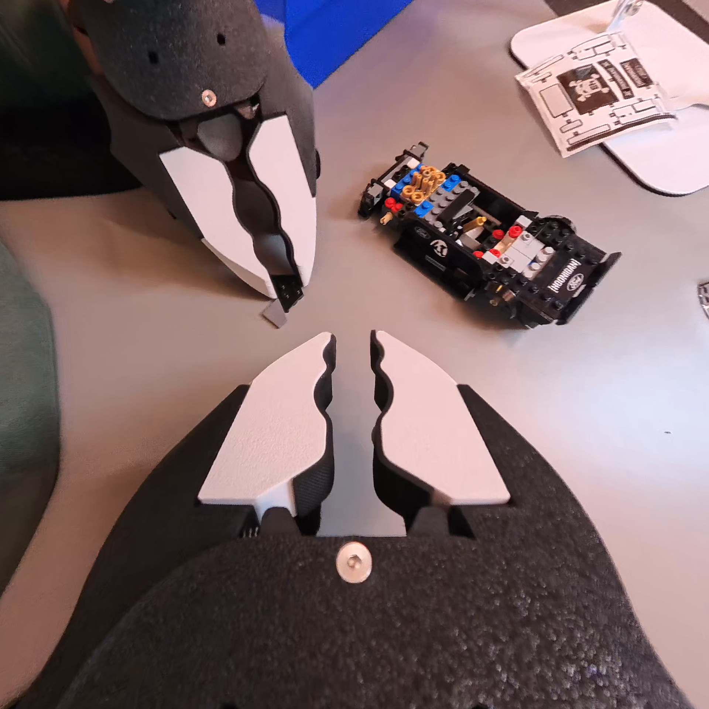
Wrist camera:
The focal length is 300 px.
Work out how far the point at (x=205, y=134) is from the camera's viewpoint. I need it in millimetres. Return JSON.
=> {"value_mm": 162}
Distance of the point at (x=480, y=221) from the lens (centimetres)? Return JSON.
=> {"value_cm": 19.8}
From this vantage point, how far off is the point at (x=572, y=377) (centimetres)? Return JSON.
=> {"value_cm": 18.9}
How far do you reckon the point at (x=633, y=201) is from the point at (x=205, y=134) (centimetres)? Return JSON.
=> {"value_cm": 30.7}
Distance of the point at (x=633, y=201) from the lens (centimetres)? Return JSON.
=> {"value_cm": 23.2}
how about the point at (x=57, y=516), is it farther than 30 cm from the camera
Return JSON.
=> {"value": false}
